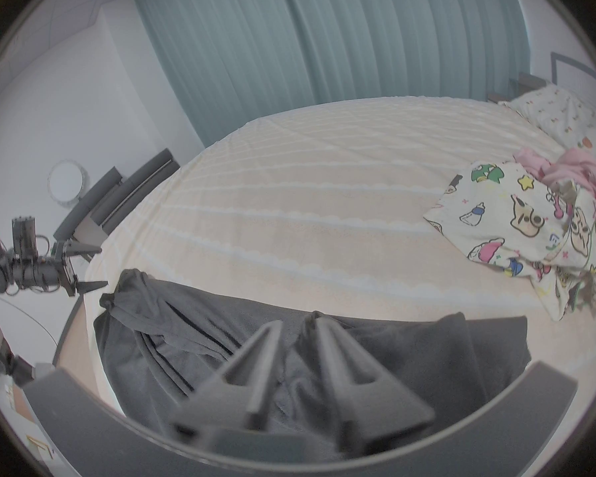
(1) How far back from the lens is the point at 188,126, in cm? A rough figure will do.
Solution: 176 cm
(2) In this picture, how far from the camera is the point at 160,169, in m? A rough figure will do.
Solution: 1.61 m
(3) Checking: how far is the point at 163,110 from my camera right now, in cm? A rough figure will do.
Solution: 141 cm
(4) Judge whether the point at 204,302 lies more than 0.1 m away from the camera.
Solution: yes
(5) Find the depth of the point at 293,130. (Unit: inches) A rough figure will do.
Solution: 22 in
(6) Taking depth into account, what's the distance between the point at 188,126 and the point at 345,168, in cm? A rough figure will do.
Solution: 250 cm
